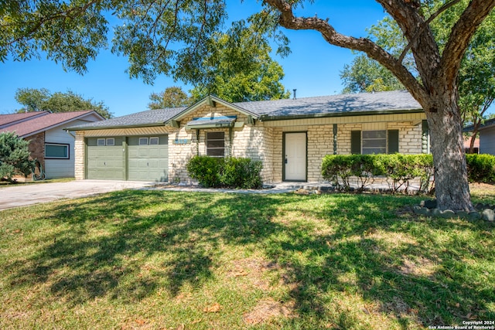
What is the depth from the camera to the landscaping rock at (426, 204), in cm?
540.6
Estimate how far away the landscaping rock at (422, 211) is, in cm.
486.7
